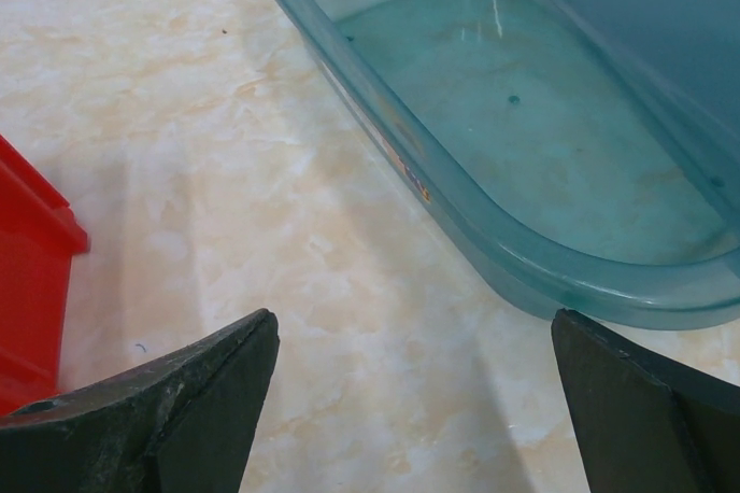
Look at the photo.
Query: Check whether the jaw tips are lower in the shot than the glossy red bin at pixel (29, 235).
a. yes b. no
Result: a. yes
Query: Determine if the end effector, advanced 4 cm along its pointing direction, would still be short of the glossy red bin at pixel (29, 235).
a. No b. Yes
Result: b. Yes
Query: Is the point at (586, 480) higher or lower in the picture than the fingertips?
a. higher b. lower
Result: b. lower
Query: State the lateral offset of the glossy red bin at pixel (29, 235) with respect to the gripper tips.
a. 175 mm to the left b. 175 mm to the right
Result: a. 175 mm to the left
